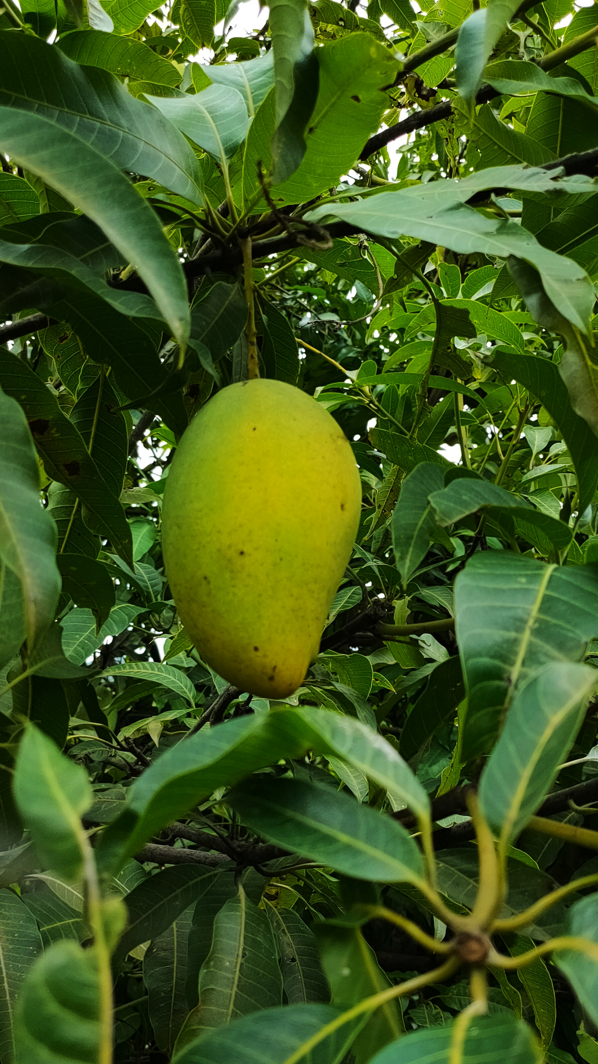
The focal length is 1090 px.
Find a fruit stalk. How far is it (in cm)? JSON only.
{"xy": [249, 311], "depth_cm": 48.5}
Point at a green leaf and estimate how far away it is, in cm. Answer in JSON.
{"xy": [328, 830], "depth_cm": 36.4}
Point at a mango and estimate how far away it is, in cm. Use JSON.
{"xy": [261, 532], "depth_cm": 40.8}
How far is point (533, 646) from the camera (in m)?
0.38
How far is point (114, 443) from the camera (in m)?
0.58
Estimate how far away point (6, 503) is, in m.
0.38
